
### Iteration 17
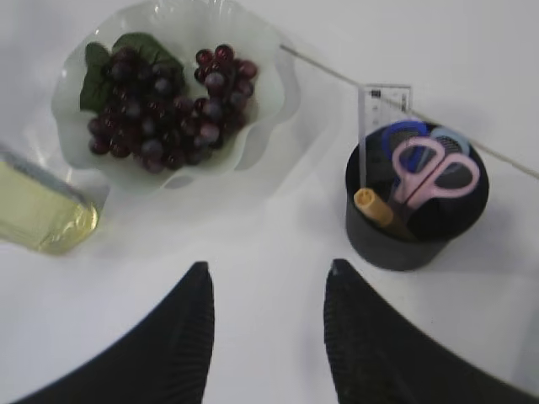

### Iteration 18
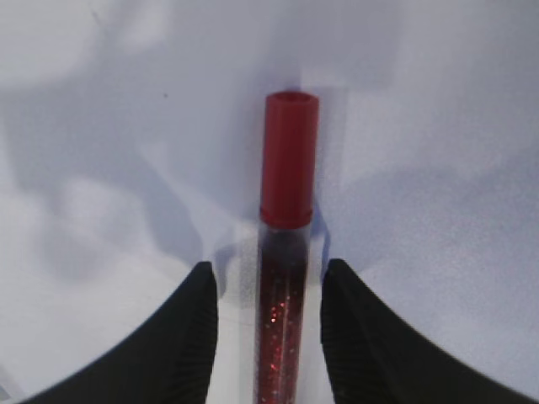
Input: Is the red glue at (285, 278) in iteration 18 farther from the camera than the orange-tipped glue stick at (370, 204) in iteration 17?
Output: no
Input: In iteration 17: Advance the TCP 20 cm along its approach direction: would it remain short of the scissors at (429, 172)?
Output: no
